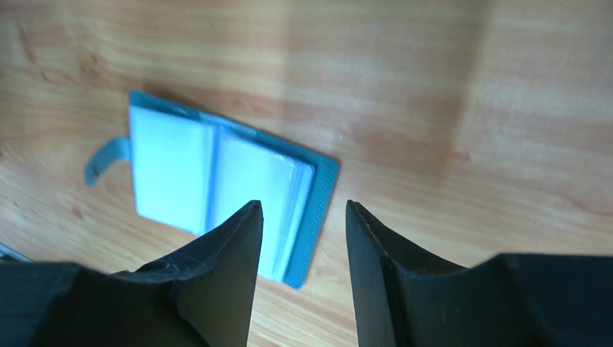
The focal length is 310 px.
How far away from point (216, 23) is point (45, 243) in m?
0.38

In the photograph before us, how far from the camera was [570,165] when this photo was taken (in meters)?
0.14

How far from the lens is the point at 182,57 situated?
0.21 meters

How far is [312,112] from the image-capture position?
0.18 meters

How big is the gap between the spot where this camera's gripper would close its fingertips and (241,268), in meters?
0.05

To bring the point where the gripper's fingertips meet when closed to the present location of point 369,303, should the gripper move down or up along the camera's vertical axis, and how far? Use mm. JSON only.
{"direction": "down", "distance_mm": 20}

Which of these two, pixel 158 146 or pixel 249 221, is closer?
pixel 249 221

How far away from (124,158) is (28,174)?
0.19 m

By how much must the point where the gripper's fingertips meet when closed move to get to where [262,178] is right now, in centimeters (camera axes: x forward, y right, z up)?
(4.7, -2.0, 1.3)

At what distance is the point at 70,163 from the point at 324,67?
0.938 ft

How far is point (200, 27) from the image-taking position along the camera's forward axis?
19.6cm

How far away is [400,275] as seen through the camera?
0.201 ft

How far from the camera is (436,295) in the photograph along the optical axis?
46mm

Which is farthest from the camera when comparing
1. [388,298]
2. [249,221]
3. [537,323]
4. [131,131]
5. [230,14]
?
[131,131]

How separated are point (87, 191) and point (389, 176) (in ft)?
0.98

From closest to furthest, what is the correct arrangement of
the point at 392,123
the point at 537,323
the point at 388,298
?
the point at 537,323 < the point at 388,298 < the point at 392,123

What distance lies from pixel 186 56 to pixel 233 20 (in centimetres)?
4.5

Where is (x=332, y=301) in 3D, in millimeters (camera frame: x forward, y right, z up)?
(219, 20, -92)

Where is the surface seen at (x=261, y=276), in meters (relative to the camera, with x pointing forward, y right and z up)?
(0.242, -0.033, -0.082)

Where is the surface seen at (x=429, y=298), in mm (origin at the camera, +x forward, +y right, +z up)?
(48, 20, -20)

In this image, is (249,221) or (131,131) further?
(131,131)

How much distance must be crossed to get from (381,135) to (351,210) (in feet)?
0.19

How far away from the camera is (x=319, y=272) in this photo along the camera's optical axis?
216 mm

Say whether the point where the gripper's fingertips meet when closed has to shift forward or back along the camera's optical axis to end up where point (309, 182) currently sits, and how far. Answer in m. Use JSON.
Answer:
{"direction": "forward", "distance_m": 0.036}

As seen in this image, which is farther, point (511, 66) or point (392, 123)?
point (392, 123)

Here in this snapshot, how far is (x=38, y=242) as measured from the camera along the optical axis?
397mm

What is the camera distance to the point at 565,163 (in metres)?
0.14
